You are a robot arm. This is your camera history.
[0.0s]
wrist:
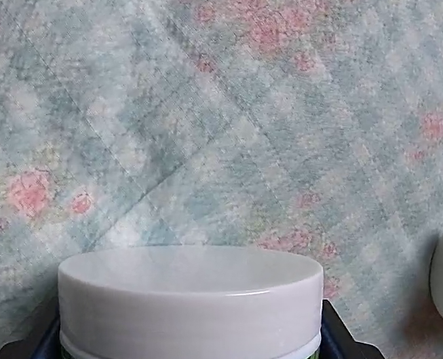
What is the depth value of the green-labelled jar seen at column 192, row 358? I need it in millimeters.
Approximately 68 mm
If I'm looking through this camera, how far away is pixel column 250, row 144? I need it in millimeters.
Approximately 121 mm
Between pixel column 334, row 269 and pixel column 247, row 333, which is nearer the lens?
Pixel column 247, row 333
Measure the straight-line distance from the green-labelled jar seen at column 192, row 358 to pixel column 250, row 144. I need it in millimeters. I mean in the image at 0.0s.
Approximately 70 mm
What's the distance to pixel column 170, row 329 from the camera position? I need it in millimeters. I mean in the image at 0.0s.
Approximately 69 mm
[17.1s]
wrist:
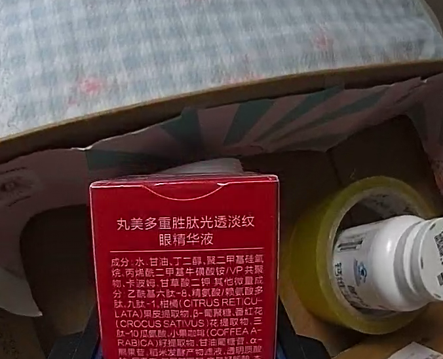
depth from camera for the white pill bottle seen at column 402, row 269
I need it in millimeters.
Approximately 164 mm
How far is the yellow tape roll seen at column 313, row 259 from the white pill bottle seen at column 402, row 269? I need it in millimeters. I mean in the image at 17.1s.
Approximately 64 mm
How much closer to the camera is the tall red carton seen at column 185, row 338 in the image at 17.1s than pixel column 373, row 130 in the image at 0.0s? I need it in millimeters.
51 mm
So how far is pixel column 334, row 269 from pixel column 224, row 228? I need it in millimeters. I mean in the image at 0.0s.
Approximately 49 mm
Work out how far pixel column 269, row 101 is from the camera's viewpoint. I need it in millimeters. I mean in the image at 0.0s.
Approximately 122 mm
